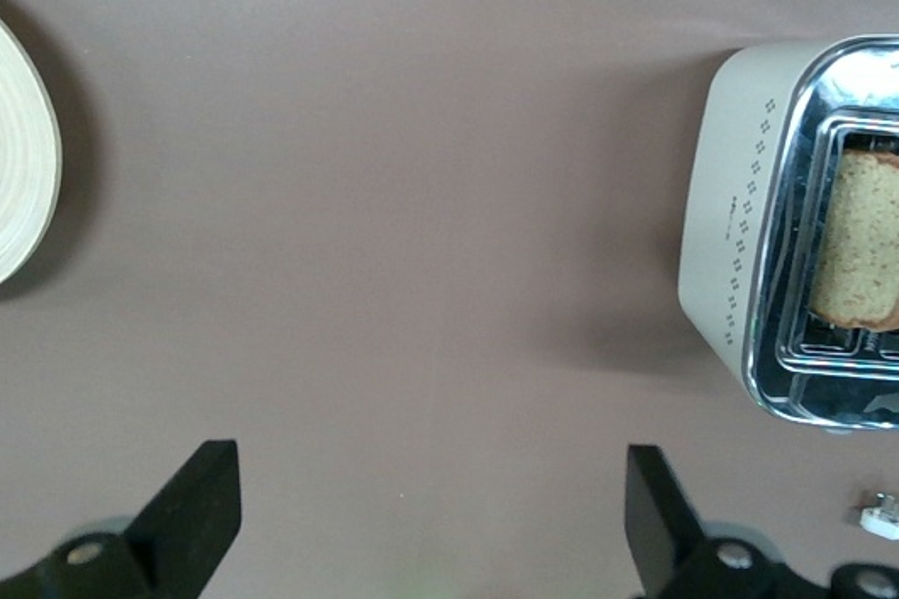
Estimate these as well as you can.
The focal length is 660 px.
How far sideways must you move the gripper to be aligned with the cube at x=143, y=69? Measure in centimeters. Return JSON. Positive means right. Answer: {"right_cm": null}
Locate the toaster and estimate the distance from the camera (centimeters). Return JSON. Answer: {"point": [752, 218], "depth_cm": 42.3}
